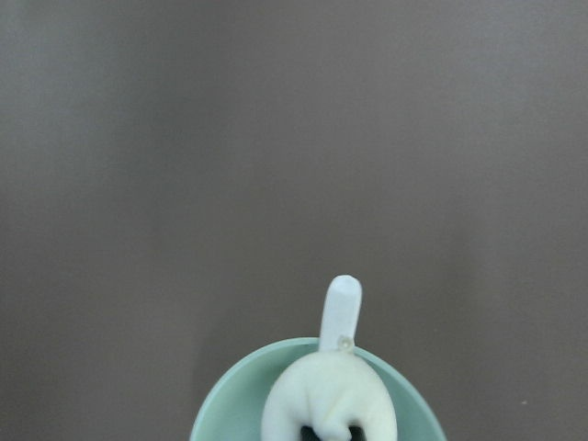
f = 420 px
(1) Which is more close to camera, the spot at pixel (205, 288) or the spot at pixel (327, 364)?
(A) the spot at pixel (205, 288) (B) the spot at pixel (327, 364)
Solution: B
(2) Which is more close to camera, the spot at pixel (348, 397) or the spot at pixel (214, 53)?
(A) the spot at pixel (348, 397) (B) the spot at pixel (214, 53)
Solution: A
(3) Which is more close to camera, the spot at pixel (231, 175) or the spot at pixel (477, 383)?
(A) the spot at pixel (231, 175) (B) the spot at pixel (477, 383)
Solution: B
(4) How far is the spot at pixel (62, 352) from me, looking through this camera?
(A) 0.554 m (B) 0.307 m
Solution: B
